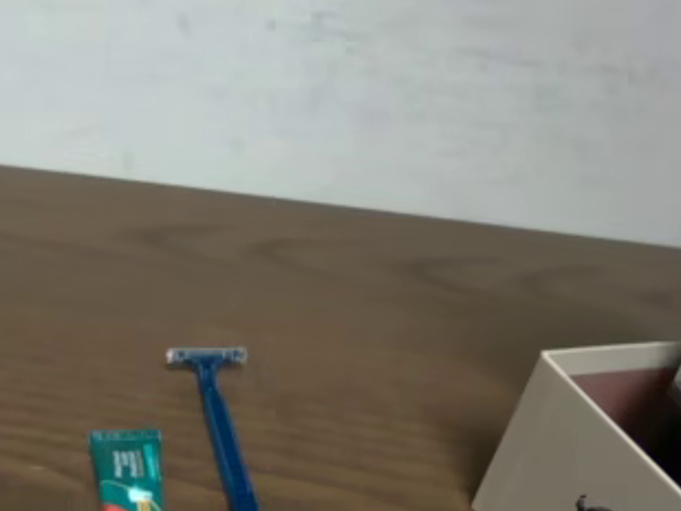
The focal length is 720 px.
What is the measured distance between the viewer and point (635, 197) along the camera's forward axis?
678mm

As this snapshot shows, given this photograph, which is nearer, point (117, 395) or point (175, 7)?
point (117, 395)

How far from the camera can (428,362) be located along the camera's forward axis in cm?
45.2

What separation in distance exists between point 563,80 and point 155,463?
462 mm

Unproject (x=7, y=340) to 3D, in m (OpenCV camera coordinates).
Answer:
(-0.187, 0.047, 0.376)

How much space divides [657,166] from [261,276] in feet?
1.215

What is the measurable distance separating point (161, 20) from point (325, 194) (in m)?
0.199

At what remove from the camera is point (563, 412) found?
292mm

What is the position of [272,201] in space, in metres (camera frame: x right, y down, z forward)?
(-0.061, -0.046, 0.621)

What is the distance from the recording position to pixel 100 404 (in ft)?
1.148

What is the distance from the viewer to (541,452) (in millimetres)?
304

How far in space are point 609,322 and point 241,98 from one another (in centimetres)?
32.3

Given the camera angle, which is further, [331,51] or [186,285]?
[331,51]

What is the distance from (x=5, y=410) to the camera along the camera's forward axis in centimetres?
32.9

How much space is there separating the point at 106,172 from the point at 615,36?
0.418 metres

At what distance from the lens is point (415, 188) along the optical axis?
25.36 inches

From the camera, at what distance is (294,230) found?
58.1 centimetres

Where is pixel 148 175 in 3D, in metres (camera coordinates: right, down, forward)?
(-0.165, -0.069, 0.602)

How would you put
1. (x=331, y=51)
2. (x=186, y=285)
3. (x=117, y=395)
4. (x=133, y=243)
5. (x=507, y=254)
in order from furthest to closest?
(x=507, y=254), (x=331, y=51), (x=133, y=243), (x=186, y=285), (x=117, y=395)

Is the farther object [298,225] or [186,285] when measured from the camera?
[298,225]

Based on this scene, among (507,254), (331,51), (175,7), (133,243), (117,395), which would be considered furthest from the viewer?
(507,254)

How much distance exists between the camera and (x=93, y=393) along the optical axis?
0.356 m

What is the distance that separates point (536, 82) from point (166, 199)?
311mm
